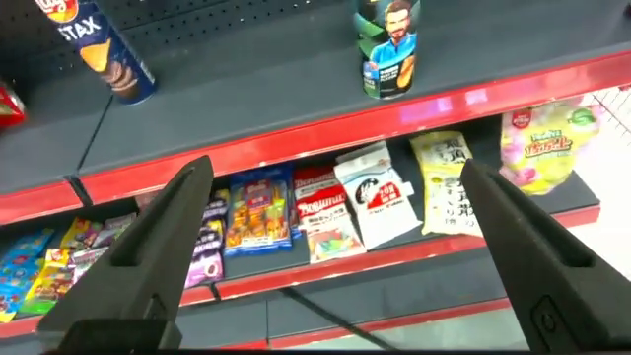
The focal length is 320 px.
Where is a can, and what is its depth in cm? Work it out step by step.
Position in the image: (86, 29)
Edge pixels: (81, 57), (116, 29)
Size in pixels = sqrt((116 - 81)^2 + (57 - 29)^2) = 45 px
True size ≈ 6.1 cm
Depth = focal length * true size / size in pixels = 320 * 6.1 / 45 = 43.4 cm
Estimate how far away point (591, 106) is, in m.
0.596
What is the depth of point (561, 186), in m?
0.711
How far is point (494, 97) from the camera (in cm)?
37.4
